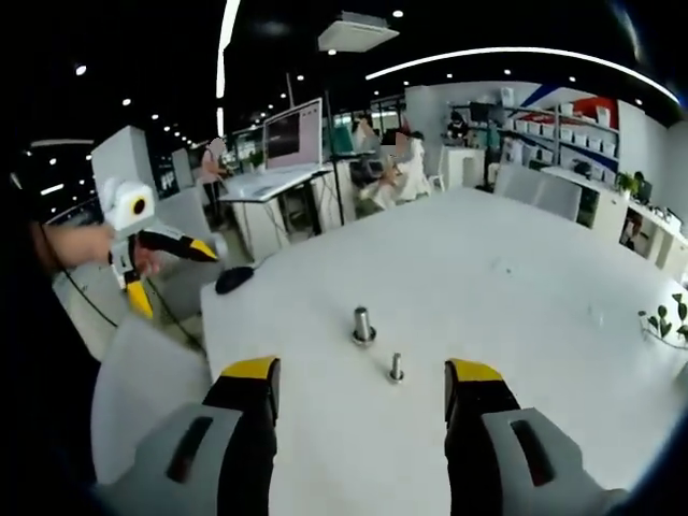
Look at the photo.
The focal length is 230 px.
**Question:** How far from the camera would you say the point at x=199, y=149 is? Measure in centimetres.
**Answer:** Looks like 380 cm.

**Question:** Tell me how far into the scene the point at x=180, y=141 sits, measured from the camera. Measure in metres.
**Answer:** 3.48 m, roughly.

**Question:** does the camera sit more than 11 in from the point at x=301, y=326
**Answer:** Yes.

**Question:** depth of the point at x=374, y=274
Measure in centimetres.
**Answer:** The depth is 48 cm.

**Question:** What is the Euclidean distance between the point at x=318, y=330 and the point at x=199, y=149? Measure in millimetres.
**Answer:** Somewhere around 5537 mm.

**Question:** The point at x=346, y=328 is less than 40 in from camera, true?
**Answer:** Yes.

